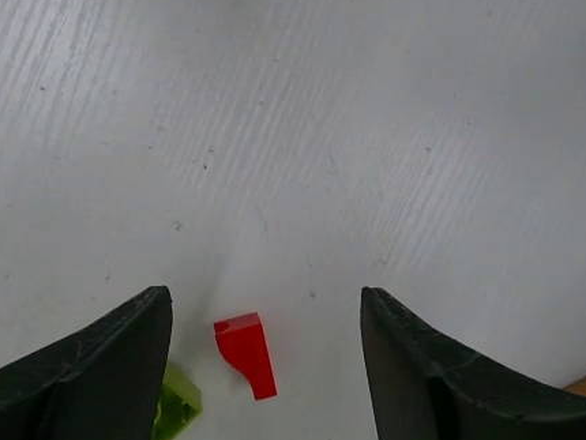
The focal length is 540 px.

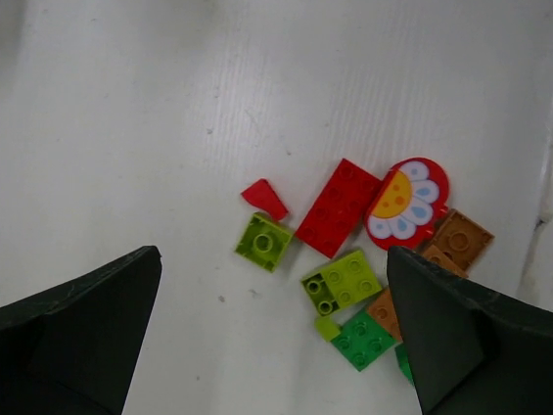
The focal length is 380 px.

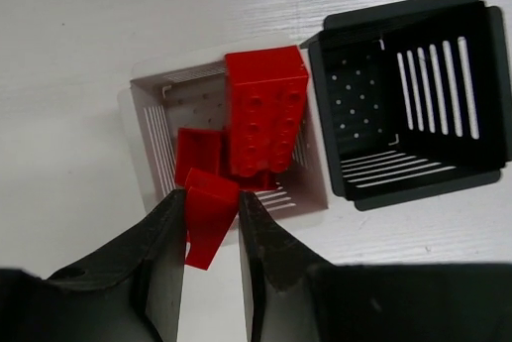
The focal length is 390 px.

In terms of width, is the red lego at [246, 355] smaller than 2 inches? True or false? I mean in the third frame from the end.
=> True
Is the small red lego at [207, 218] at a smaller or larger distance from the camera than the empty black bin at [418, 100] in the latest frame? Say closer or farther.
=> Closer
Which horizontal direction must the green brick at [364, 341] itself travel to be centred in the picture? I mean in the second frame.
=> Left
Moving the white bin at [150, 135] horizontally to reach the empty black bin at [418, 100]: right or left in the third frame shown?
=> Right
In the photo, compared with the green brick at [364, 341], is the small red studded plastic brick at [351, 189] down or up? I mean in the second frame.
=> Up
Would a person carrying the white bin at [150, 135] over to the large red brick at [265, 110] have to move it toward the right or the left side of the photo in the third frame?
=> Right
